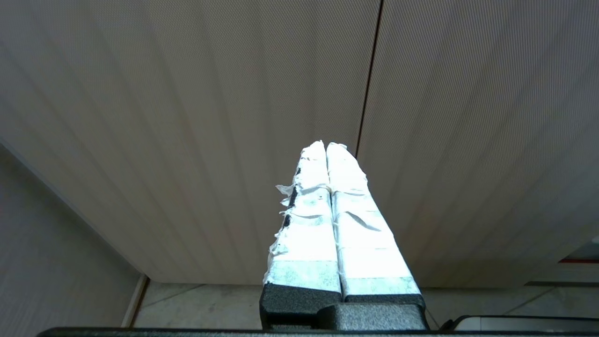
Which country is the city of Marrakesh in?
Marrakesh is in Morocco.
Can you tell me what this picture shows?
A gripper with two fingers wrapped in ragged white tape points toward large beige panels, with a bit of pale floor visible near the bottom.
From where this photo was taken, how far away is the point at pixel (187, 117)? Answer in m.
About 0.347 meters
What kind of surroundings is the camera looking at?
It faces broad beige panels with a fine texture and a thin dark seam between them, above a strip of pale floor.
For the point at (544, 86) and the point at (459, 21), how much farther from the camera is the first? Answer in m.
About 0.044 meters
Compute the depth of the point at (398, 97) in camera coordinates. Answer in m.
About 0.312 meters
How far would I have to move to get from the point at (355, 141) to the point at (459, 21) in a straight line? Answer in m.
About 0.160 meters
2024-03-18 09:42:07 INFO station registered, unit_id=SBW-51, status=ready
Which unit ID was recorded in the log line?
The unit ID recorded is SBW-51.
